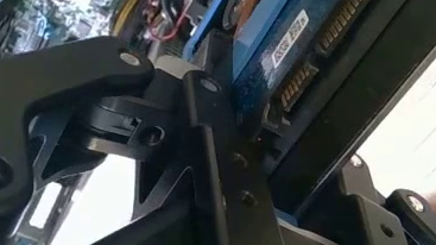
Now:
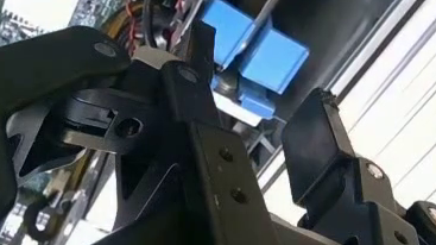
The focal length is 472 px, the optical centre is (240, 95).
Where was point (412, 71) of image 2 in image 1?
hidden
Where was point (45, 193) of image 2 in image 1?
hidden
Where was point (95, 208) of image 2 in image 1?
hidden
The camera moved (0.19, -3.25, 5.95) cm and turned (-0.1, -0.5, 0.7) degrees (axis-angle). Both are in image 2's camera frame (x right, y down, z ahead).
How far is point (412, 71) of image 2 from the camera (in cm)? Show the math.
Match in image 1: hidden, so can't triangulate
Depth ≈ 39.4 cm
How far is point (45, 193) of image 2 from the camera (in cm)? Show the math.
Match in image 1: hidden, so can't triangulate
Depth ≈ 40.9 cm
